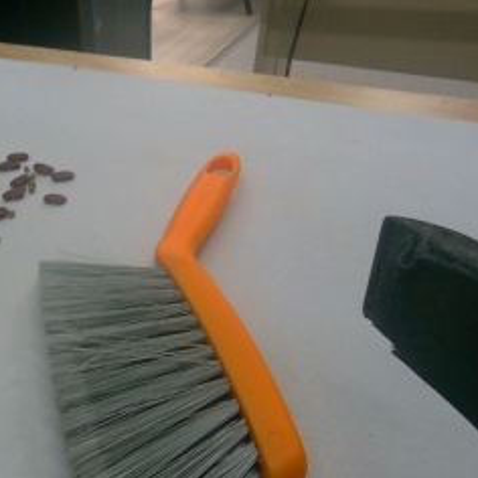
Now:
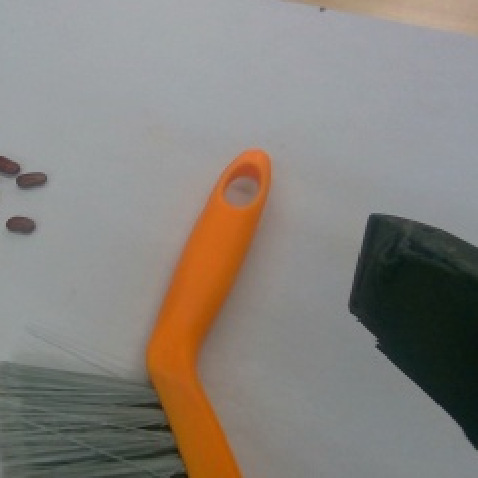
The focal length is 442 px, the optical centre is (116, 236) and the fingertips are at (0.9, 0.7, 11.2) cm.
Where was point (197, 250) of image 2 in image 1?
[191, 197]
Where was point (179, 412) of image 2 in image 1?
[184, 274]
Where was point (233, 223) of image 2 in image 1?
[216, 184]
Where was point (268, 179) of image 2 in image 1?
[238, 166]
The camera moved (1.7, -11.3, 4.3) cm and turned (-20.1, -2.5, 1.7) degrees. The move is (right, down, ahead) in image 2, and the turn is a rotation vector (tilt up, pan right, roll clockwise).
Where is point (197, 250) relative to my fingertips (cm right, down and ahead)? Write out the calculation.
Same point in image 1: (191, 197)
Lens distortion: small
Without the rotation = (191, 197) rotated by (20.1, 2.5, -1.7) degrees = (216, 24)
Shift in y = 24 - 250 = -226 px
Pixels from centre = 24 - 236 = -212 px
Depth = (focal length * move down - pixels from centre * move ahead) / shift = (442 * (-11.3) - (-212) * 4.3) / (-226) = (-4994.6 - (-911.6)) / (-226) = -4083 / (-226) = 18.1 cm
Right of the camera = (x - centre x) * depth / focal length = (197 - 116) * 18.1 / 442 = 3.3 cm
Down from the camera = (y - centre y) * depth / focal length = (250 - 236) * 18.1 / 442 = 0.6 cm
Offset = (right, down, depth) - fingertips = (3.3, 0.6, 18.1) - (0.9, 0.7, 11.2) = (2.4, -0.1, 6.9) cm
Between the fingers? no
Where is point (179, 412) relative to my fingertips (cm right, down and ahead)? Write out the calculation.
Same point in image 1: (184, 274)
Lens distortion: small
Without the rotation = (184, 274) rotated by (20.1, 2.5, -1.7) degrees = (205, 113)
Shift in y = 113 - 412 = -299 px
Pixels from centre = 113 - 236 = -123 px
Depth = (focal length * move down - pixels from centre * move ahead) / shift = (442 * (-11.3) - (-123) * 4.3) / (-299) = (-4994.6 - (-528.9)) / (-299) = -4465.7 / (-299) = 14.9 cm
Right of the camera = (x - centre x) * depth / focal length = (179 - 116) * 14.9 / 442 = 2.1 cm
Down from the camera = (y - centre y) * depth / focal length = (412 - 236) * 14.9 / 442 = 5.9 cm
Offset = (right, down, depth) - fingertips = (2.1, 5.9, 14.9) - (0.9, 0.7, 11.2) = (1.2, 5.2, 3.7) cm
Between the fingers? no
